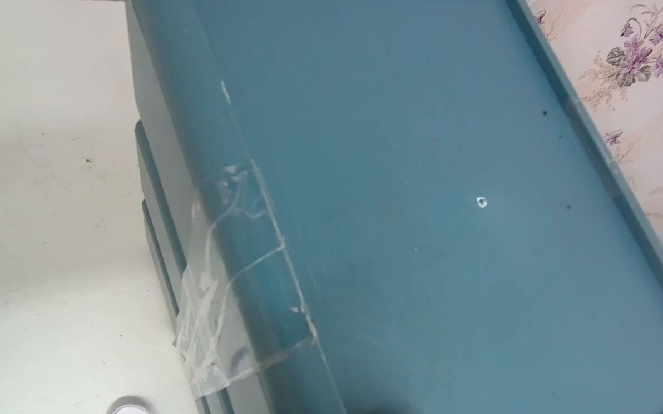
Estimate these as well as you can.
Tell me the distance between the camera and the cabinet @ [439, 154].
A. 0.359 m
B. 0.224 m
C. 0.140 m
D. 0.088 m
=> C
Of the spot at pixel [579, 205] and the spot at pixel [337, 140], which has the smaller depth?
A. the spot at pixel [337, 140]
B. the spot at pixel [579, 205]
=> A
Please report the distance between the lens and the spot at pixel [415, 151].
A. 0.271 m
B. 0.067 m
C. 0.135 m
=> C
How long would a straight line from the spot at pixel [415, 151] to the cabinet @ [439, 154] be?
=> 0.012 m
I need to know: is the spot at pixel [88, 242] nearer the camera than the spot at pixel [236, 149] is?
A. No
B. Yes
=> A
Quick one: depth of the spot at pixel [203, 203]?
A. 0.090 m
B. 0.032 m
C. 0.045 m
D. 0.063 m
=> A
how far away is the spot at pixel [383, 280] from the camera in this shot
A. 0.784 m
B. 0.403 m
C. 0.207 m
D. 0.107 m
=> D
